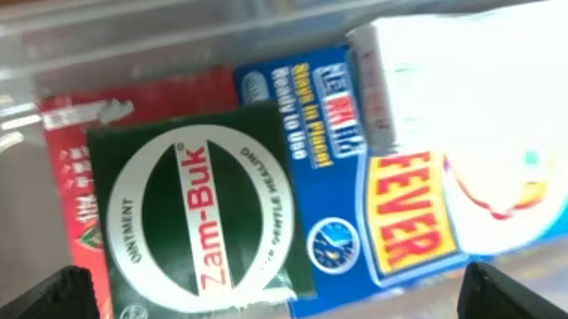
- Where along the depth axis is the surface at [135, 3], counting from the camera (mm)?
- About 123 millimeters.
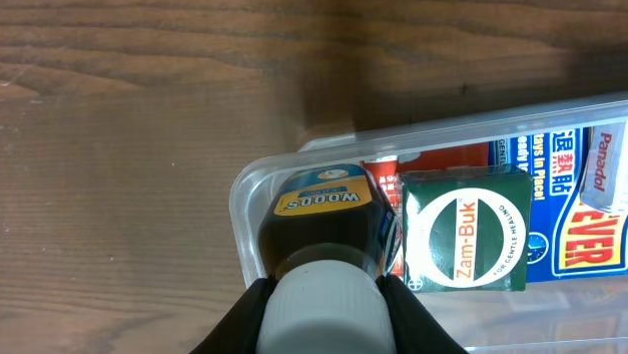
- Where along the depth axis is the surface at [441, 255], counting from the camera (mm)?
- About 166 millimeters.
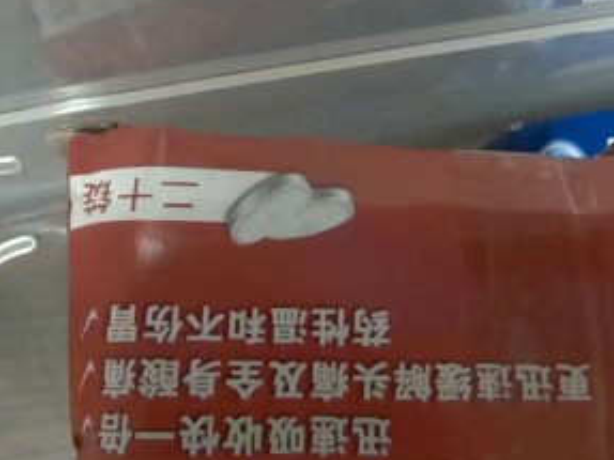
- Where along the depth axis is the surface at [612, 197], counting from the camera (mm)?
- About 72 millimeters.
